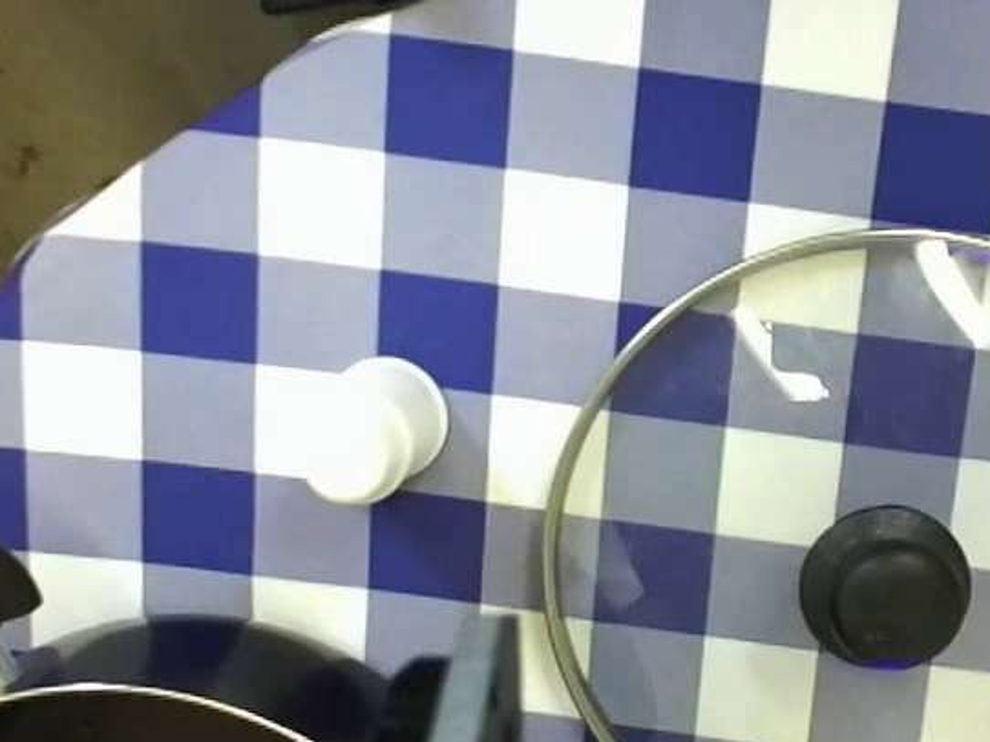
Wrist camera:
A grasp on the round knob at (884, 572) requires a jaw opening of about 6cm.
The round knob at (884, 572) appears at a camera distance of 46cm.
